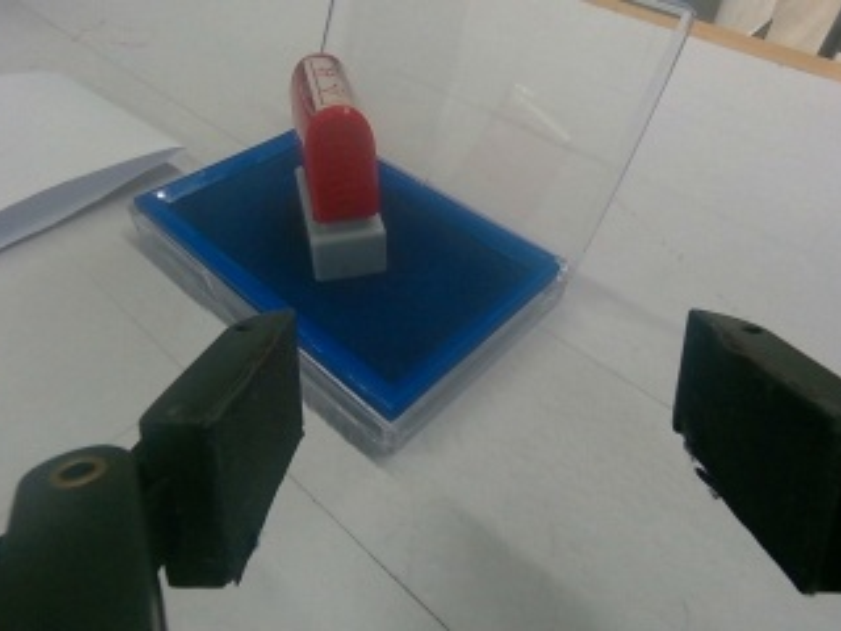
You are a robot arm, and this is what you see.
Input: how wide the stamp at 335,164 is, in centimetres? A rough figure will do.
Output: Approximately 2 centimetres
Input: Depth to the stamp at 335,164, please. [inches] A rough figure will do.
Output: Approximately 6 inches
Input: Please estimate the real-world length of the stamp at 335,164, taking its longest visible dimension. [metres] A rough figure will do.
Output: Approximately 0.07 metres
